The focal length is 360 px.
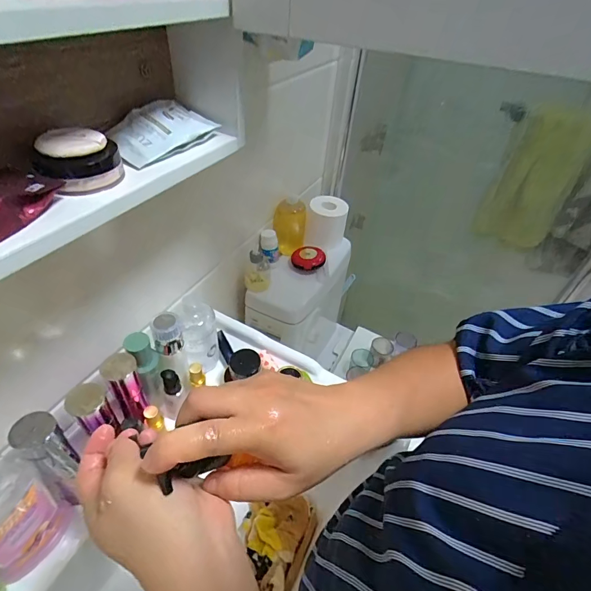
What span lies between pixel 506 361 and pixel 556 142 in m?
0.864

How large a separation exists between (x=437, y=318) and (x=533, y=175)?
0.592 metres

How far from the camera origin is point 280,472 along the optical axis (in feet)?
0.743

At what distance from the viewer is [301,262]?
0.893 meters

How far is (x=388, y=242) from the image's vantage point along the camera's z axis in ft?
6.278

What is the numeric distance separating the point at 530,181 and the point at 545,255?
0.213m

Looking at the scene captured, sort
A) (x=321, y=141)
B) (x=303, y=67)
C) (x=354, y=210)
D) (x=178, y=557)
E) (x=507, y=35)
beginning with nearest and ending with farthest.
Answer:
(x=178, y=557), (x=507, y=35), (x=303, y=67), (x=321, y=141), (x=354, y=210)

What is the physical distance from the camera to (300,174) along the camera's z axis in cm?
111.5

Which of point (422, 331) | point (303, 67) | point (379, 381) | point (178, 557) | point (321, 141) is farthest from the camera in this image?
point (422, 331)

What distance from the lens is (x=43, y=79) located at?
0.318 m

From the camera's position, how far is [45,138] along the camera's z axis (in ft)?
1.064

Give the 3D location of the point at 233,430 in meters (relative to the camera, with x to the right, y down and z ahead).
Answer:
(-0.034, 0.075, 0.204)

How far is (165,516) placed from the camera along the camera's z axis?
0.194m

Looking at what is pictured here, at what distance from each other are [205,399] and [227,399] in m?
0.014

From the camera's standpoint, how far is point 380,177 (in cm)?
141.8

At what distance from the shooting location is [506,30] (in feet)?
1.231

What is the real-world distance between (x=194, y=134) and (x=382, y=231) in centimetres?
154.6

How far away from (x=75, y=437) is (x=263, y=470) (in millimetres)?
396

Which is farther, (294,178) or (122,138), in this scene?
(294,178)

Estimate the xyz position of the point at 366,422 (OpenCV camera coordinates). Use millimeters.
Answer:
(50, 90, 256)

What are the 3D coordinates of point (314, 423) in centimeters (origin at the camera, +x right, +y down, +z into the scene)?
(1.2, 8.2, 23.4)

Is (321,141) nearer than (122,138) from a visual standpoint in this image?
No

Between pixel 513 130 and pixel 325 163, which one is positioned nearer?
pixel 513 130
